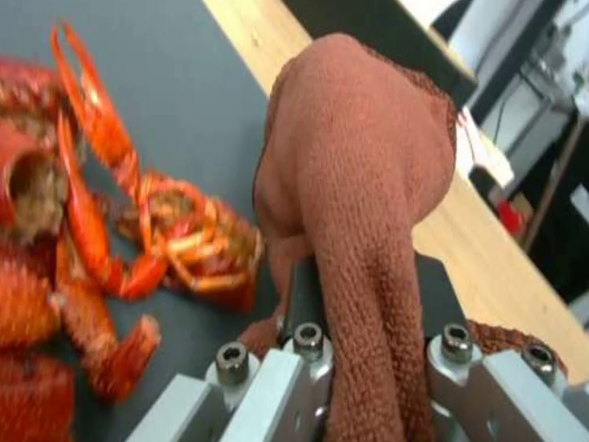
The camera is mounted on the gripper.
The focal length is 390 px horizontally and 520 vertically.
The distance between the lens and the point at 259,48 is 335 mm.
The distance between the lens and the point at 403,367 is 90 mm.
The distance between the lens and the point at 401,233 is 100 mm.
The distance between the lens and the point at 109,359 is 120 mm.
